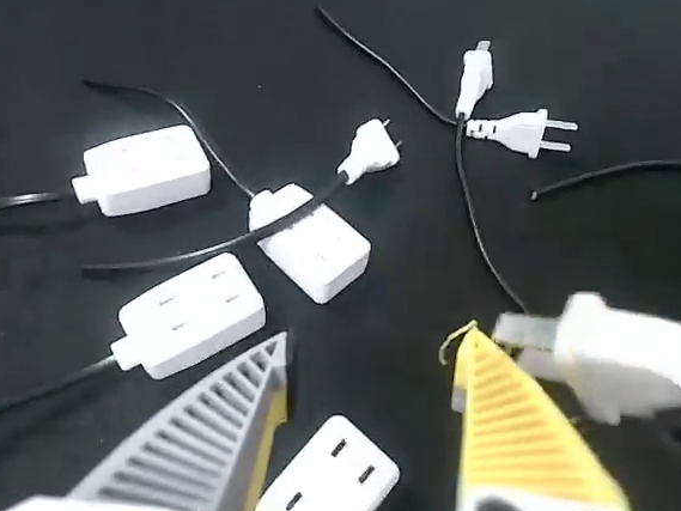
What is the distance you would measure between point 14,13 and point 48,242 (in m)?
0.155

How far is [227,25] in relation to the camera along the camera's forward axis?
12.34 inches

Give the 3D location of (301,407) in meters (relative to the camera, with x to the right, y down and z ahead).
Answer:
(-0.015, 0.059, 0.211)

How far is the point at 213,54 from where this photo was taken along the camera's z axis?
0.986ft

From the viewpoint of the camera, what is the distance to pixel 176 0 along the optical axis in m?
0.319

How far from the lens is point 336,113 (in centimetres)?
29.0

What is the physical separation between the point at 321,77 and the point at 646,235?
0.186 m

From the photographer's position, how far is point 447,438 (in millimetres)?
212

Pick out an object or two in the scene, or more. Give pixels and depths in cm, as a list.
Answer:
- socket (323, 485): 17.9 cm

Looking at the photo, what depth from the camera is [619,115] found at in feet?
1.039

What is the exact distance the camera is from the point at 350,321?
232 mm

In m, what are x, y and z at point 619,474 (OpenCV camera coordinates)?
(0.106, 0.084, 0.214)

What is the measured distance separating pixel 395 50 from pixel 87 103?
173mm

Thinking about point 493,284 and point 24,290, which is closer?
point 24,290

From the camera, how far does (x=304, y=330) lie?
0.744 ft

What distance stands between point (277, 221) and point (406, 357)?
78 millimetres

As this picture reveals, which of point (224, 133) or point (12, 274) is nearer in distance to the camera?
point (12, 274)

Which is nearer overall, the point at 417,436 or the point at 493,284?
the point at 417,436
